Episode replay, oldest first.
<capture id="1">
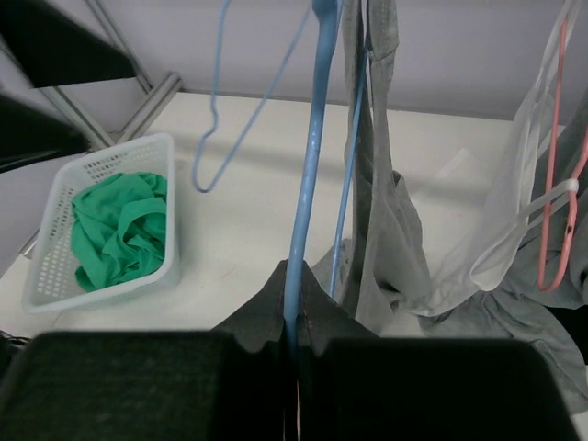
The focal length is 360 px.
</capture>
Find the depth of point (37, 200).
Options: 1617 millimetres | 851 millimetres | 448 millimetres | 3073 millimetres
851 millimetres
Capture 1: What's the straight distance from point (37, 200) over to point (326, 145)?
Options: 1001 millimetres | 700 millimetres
700 millimetres
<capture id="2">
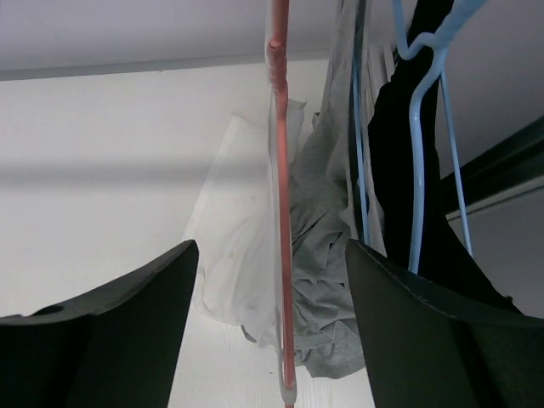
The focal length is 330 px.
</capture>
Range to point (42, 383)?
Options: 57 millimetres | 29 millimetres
57 millimetres
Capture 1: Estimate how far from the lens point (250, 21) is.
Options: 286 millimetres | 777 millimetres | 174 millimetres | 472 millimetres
777 millimetres
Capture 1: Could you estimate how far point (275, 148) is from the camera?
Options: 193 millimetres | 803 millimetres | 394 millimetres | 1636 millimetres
803 millimetres
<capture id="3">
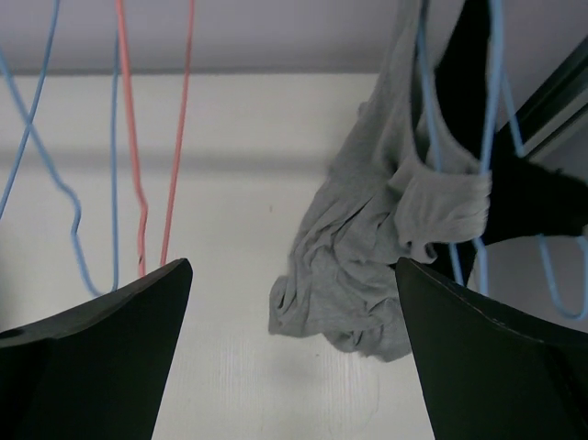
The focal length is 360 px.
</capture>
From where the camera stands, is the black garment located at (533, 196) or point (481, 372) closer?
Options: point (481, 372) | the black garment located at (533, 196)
point (481, 372)
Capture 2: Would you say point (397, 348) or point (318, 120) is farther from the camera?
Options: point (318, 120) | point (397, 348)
point (318, 120)
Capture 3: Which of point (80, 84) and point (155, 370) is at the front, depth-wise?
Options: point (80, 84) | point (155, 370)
point (155, 370)
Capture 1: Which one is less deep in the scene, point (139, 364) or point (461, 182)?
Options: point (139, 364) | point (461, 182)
point (139, 364)
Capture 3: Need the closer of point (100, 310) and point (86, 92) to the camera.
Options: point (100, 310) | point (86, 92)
point (100, 310)
